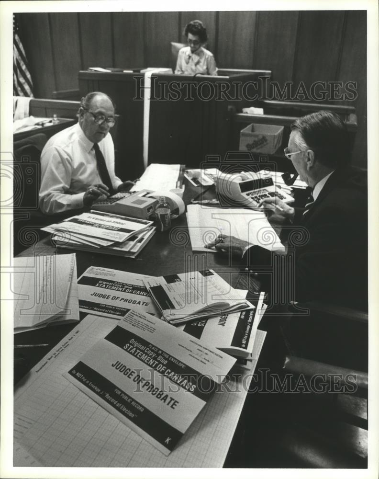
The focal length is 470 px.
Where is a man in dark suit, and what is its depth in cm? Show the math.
Location: (320, 219)
Opposite edges: (319, 299), (323, 111)
Size in pixels = sqrt((323 - 319)**2 + (299 - 111)**2) = 188 px
Real size ~ 70.3 cm
Depth = focal length * real size / size in pixels = 470 * 70.3 / 188 = 175.8 cm
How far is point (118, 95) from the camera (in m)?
2.520
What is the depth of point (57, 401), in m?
1.291
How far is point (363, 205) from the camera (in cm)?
168.8
